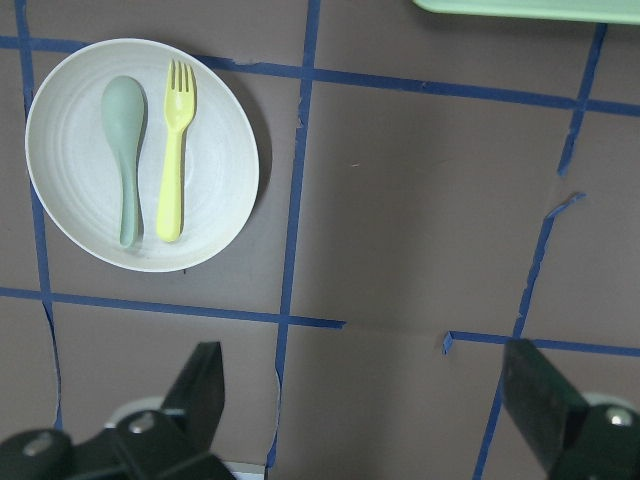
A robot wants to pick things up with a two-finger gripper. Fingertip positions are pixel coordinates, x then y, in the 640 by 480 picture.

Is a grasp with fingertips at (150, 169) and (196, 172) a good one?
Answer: Yes

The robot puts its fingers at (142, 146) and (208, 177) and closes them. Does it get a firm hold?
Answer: Yes

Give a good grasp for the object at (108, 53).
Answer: [[151, 164], [194, 165]]

